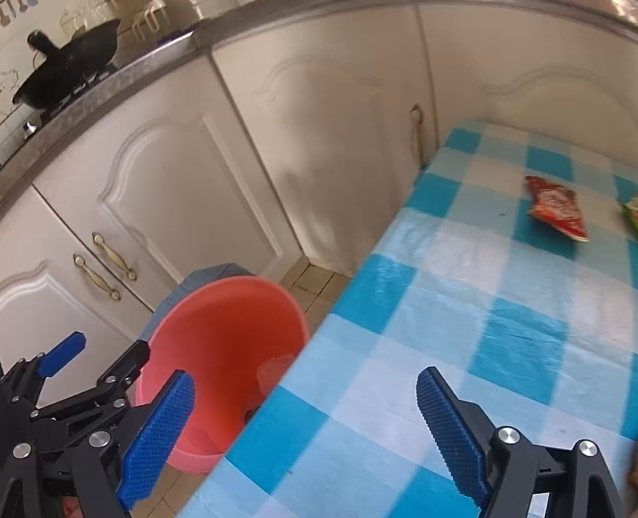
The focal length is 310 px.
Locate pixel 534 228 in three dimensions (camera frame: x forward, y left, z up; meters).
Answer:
(0.205, -0.171, 0.029)

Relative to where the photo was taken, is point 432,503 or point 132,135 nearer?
point 432,503

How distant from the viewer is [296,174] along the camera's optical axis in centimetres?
67.6

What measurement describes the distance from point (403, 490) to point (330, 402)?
2.55 inches

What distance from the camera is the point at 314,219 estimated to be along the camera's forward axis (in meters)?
0.772

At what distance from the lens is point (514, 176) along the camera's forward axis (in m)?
0.251

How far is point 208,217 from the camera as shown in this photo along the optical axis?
645mm

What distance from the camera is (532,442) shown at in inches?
4.41

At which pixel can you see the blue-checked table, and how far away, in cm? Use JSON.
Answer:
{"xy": [459, 309], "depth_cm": 17.9}

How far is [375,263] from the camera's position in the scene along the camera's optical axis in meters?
0.222

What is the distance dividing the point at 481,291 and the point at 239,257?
0.645m

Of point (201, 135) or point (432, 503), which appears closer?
point (432, 503)

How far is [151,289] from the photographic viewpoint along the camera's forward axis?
1.885 feet

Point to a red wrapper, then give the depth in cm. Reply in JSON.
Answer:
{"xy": [558, 207], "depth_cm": 19.0}

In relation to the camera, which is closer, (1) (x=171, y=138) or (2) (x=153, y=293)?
(1) (x=171, y=138)

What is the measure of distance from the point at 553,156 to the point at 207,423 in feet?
1.831

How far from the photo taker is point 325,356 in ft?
0.597

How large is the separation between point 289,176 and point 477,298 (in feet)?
1.908

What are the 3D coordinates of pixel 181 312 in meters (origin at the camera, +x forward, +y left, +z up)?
(0.361, 0.173, -0.065)

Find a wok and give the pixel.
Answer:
(74, 71)
